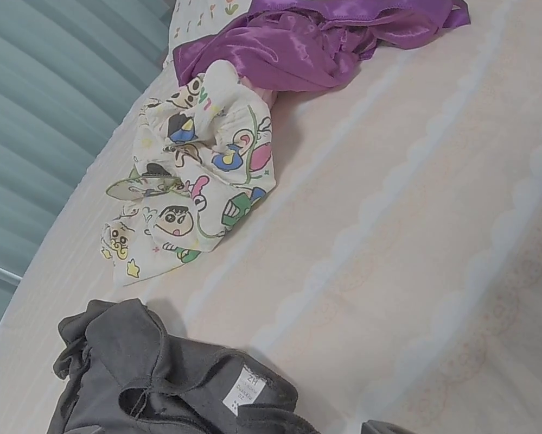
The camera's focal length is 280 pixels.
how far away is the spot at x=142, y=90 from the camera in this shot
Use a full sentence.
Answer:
From the look of it, the spot at x=142, y=90 is 137.3 centimeters from the camera.
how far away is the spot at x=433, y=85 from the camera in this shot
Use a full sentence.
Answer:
From the look of it, the spot at x=433, y=85 is 22.5 centimeters from the camera.
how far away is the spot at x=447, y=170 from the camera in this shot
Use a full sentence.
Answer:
From the look of it, the spot at x=447, y=170 is 17.4 centimeters from the camera.
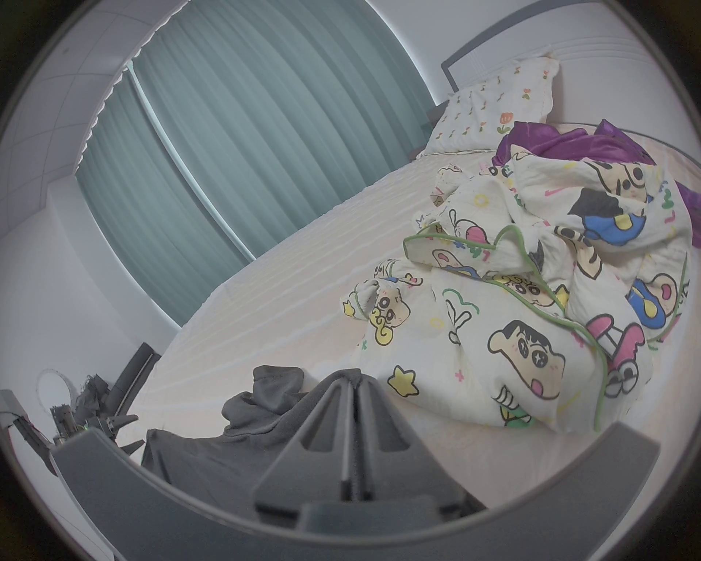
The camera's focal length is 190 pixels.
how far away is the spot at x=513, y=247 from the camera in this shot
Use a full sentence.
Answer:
From the look of it, the spot at x=513, y=247 is 8.8 centimeters from the camera.
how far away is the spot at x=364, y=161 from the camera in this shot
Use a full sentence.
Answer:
From the look of it, the spot at x=364, y=161 is 116.1 centimeters from the camera.
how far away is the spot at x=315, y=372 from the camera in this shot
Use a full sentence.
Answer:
From the look of it, the spot at x=315, y=372 is 18.2 centimeters from the camera.
